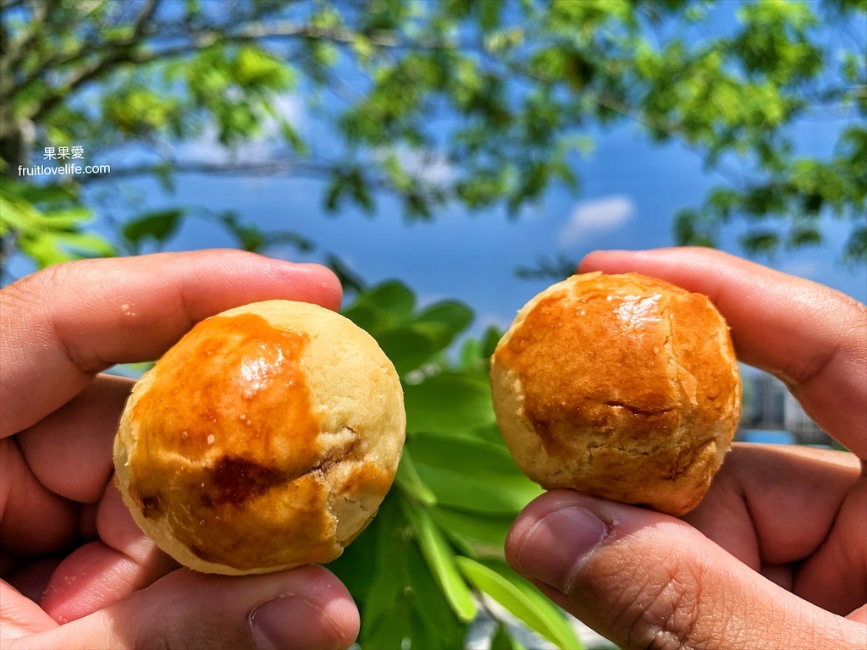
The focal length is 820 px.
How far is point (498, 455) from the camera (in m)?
0.172
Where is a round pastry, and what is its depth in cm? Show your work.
Pixel: (262, 440)
Opposite edges: (138, 520), (388, 360)
Size in the image = √((388 − 138)² + (520 − 360)²) = 297 px
Real size ≈ 4.8 cm
Distance = focal length × real size ÷ size in the image = 820 × 4.8 ÷ 297 = 13.3 cm
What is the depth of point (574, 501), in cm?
14.7
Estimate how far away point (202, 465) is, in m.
0.128
